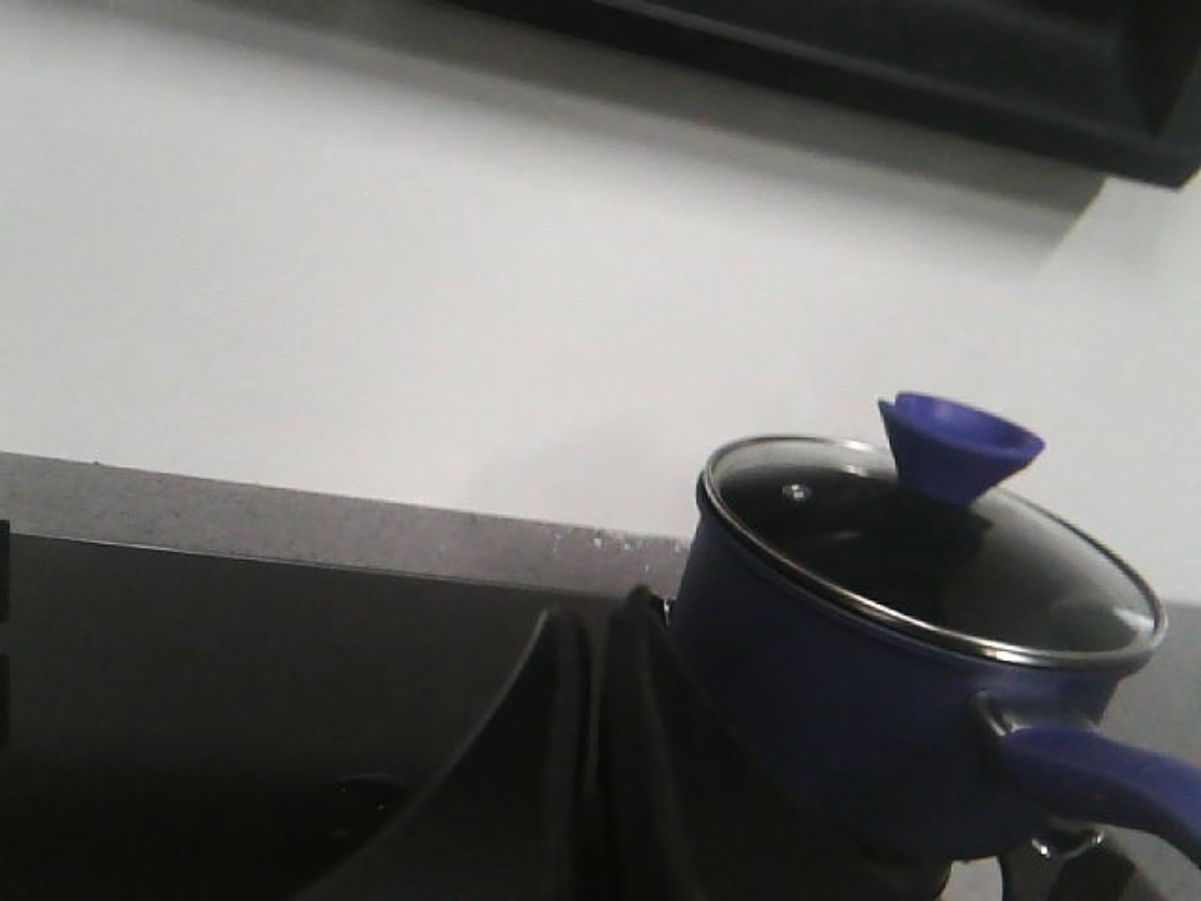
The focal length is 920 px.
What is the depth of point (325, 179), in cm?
52.7
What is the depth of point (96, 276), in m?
0.53
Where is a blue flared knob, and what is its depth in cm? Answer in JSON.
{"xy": [957, 445], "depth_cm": 31.4}
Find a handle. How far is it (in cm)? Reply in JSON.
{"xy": [1098, 778], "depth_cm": 23.8}
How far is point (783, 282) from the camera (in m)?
0.59
